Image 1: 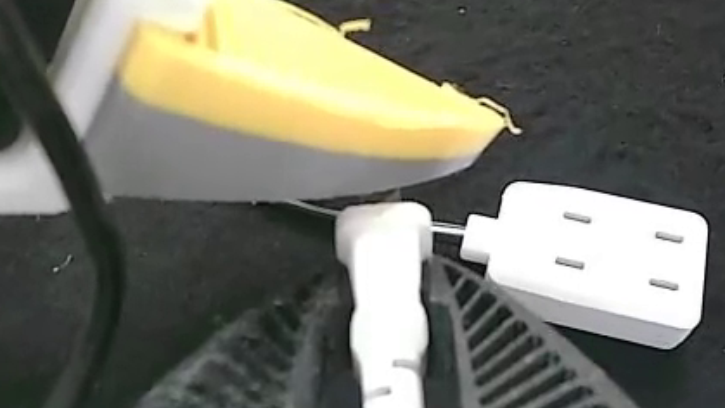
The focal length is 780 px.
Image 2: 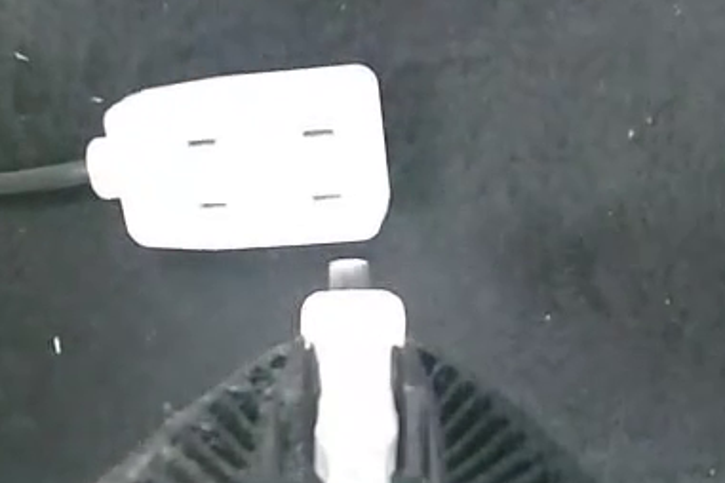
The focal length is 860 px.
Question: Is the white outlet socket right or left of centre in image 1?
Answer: right

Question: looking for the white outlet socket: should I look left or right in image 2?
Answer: left

